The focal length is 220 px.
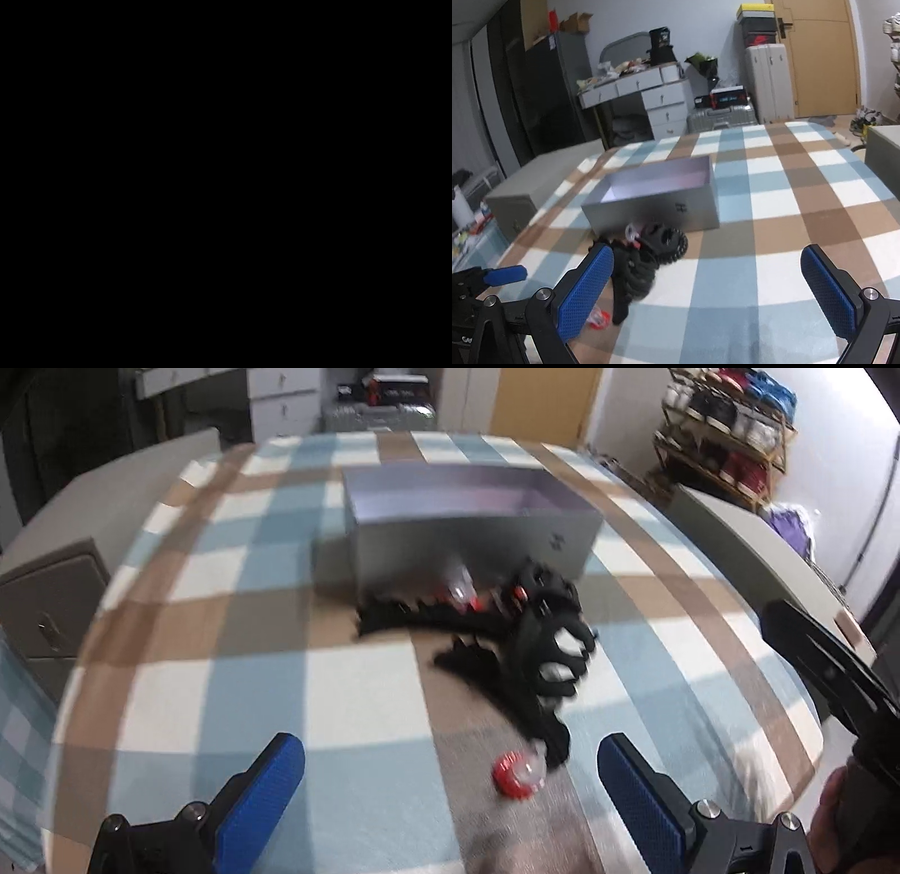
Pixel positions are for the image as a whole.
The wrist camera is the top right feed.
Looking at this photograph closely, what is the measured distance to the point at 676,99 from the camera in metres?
1.676

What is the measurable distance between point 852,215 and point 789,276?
12.5 centimetres

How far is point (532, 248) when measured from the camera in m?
0.339

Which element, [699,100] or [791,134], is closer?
[791,134]

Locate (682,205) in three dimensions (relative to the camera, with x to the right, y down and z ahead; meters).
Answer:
(0.008, 0.028, 0.266)

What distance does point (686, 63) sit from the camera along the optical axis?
1878 millimetres

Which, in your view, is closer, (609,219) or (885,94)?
(609,219)

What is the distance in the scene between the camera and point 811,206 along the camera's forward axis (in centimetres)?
25.8

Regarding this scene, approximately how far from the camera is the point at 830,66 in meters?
1.577

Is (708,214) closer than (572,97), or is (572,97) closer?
(708,214)

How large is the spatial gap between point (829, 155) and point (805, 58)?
6.280 ft

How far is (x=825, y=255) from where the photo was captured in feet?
0.274

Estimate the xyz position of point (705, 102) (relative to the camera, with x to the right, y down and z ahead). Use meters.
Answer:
(0.199, -0.569, 1.537)

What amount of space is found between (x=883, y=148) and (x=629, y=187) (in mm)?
462

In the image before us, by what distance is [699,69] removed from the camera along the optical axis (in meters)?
1.728

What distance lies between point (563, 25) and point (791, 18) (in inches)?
90.76

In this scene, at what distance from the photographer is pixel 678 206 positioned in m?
0.268
